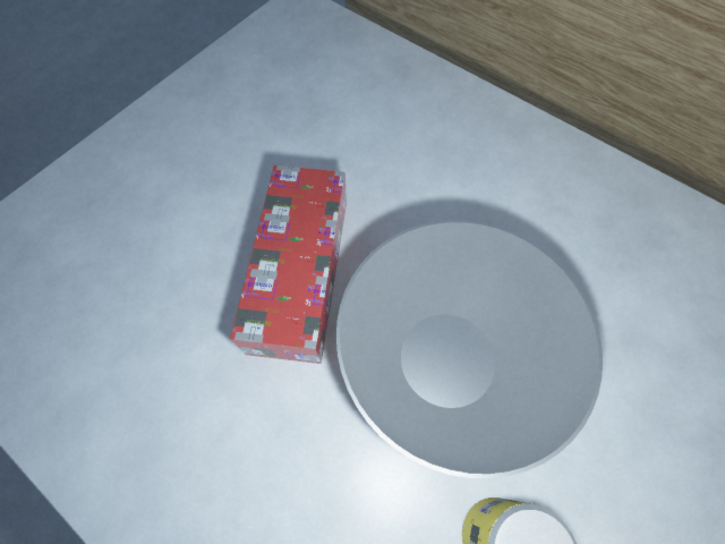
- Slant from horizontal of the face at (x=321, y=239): 0 degrees
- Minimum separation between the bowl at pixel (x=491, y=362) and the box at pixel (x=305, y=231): 3.4 centimeters
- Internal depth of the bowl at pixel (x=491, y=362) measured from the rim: 10.9 centimeters
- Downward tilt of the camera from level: 65 degrees
